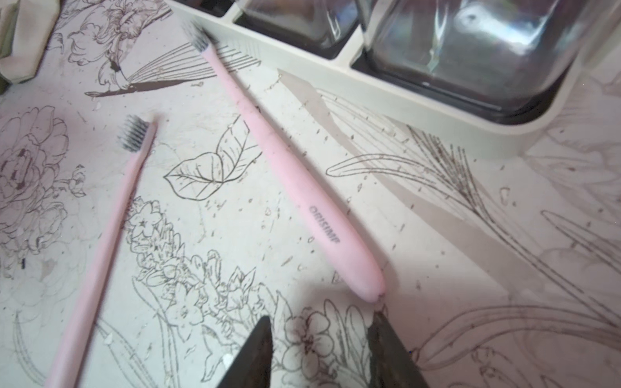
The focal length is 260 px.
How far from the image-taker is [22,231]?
0.184 m

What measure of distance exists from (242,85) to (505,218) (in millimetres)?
143

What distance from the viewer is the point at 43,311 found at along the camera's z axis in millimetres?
159

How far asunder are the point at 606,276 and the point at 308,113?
12.6 centimetres

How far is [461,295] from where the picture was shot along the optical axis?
3.69 inches

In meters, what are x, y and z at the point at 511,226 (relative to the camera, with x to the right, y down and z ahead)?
(0.073, 0.011, 0.094)

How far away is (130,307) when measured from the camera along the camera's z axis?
0.457ft

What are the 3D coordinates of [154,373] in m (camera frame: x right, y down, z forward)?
(-0.070, 0.075, 0.126)

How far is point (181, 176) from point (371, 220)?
0.351 feet

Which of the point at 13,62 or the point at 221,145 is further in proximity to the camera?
the point at 13,62

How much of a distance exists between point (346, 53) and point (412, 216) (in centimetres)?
7.1

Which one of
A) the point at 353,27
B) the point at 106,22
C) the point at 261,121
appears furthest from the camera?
the point at 106,22

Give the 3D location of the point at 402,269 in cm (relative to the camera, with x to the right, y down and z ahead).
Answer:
(3.6, 2.7, 10.2)

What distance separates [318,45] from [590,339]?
0.140 meters

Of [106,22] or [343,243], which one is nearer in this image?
[343,243]

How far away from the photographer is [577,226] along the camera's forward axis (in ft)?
0.286

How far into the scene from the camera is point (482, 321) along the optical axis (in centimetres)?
9.0

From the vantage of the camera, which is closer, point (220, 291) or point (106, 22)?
point (220, 291)

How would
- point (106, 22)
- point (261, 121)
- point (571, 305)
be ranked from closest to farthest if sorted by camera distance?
point (571, 305) → point (261, 121) → point (106, 22)

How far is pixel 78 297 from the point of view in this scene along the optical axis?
144 mm

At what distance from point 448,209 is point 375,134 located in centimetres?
4.3

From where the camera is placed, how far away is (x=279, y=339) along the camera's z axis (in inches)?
4.37

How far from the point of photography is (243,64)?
157 mm
